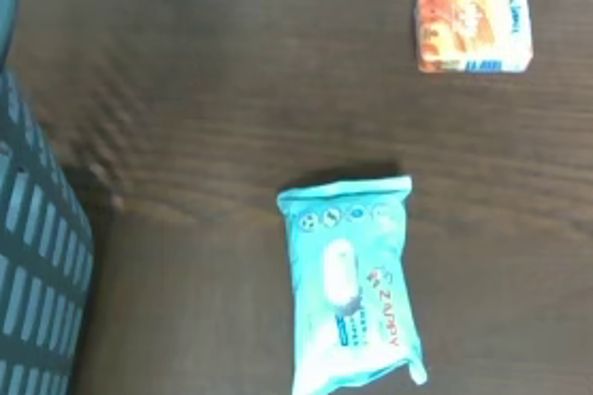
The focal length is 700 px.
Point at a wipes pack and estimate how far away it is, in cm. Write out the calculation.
Pixel: (357, 340)
Edge pixels: (343, 181), (359, 386)
Apparent span = sqrt((359 - 343)^2 + (386 - 181)^2) = 206 px
Real span ≈ 12.1 cm
Depth = focal length * real span / apparent span = 700 * 12.1 / 206 = 41.1 cm
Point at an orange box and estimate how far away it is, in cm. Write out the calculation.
Pixel: (470, 20)
Edge pixels: (417, 30), (530, 30)
Apparent span = 530 - 417 = 113 px
Real span ≈ 7.6 cm
Depth = focal length * real span / apparent span = 700 * 7.6 / 113 = 47.1 cm
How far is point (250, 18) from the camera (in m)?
0.52
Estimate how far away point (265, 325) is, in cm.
43.1
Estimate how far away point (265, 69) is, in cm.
50.3
